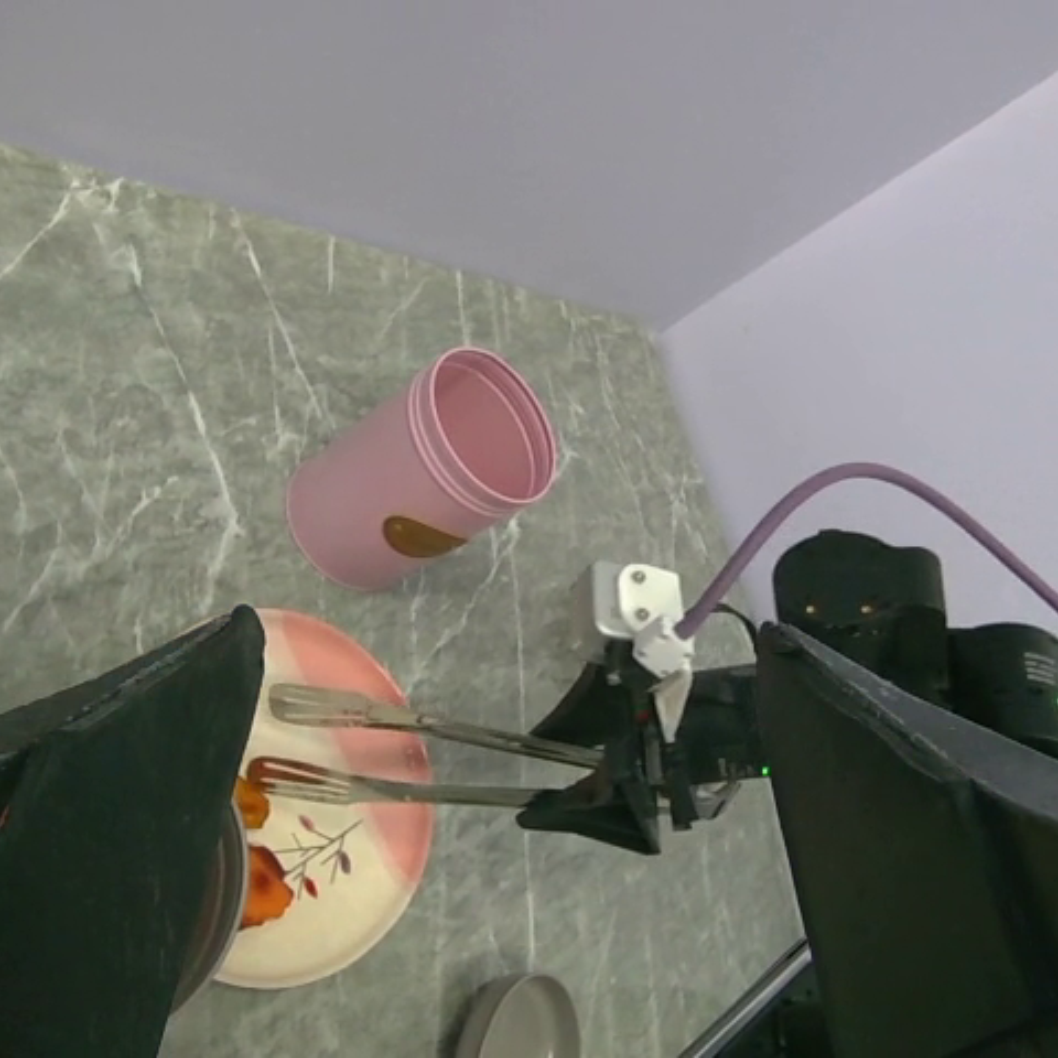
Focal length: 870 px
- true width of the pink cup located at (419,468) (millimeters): 100
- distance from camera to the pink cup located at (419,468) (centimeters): 50
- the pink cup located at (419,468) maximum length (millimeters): 186
